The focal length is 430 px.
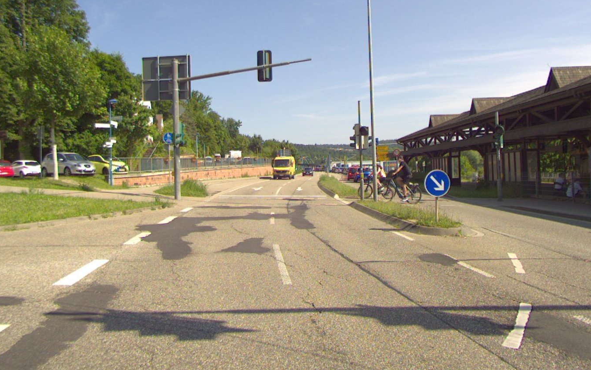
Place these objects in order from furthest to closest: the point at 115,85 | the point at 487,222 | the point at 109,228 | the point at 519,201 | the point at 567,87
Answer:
1. the point at 115,85
2. the point at 567,87
3. the point at 519,201
4. the point at 487,222
5. the point at 109,228

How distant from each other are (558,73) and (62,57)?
86.1 ft

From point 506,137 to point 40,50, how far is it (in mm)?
25044

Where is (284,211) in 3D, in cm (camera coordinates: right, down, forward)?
(-37, 82, 1395)

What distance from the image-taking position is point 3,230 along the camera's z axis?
32.0ft

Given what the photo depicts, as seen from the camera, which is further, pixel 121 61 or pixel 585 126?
pixel 121 61

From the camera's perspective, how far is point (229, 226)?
1085cm

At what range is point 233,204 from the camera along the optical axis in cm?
1641

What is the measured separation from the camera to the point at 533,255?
7587 millimetres

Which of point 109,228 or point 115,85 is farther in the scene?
point 115,85

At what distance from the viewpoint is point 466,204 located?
16915 millimetres

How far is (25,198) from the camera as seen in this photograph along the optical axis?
44.4 ft

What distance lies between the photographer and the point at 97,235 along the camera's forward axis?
9074 mm

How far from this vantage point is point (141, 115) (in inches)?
1229

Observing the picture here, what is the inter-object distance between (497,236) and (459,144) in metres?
23.7

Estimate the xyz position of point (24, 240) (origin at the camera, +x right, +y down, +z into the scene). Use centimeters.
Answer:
(-546, 107, 842)

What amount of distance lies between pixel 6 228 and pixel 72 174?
1678cm

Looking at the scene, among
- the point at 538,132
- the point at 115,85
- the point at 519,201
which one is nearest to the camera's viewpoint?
the point at 519,201

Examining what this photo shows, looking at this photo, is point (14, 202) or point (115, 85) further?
point (115, 85)

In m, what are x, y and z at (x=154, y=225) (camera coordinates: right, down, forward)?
(-3.59, 0.98, 10.78)

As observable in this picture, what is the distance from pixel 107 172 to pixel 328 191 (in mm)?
13695

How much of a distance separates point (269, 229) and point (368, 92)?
337 inches

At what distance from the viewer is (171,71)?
1878 centimetres
